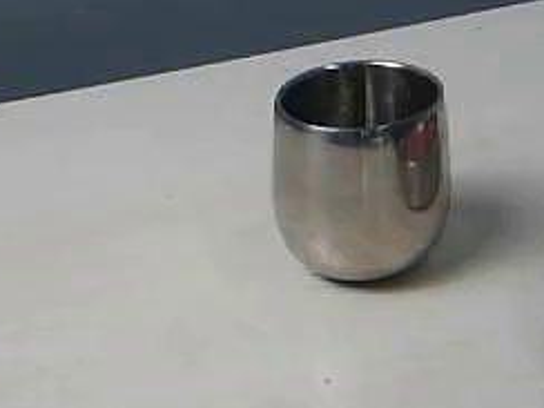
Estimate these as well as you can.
How much jaw opening does the cup near (360, 128) require, in millimetres? -> 74
